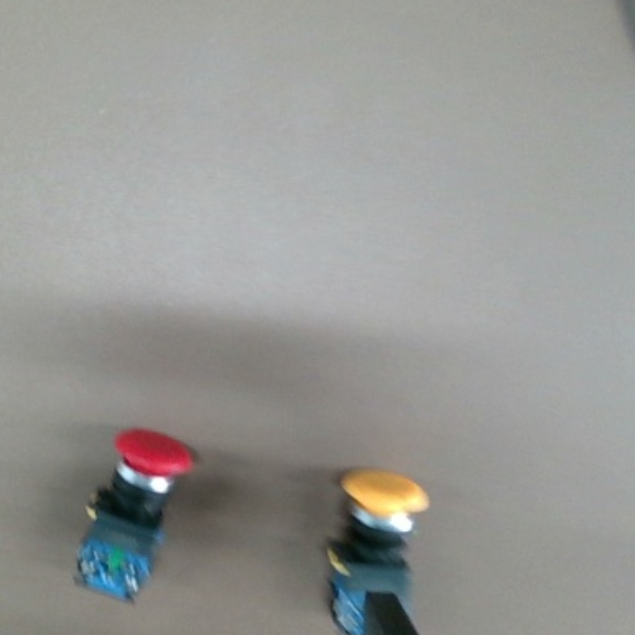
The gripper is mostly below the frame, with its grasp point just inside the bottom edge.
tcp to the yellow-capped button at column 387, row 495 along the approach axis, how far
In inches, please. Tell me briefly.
Close to 5.7 inches.

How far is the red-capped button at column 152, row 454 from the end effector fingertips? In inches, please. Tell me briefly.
About 5.7 inches straight-line.

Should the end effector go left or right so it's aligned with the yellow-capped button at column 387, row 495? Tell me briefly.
Right, that's it.

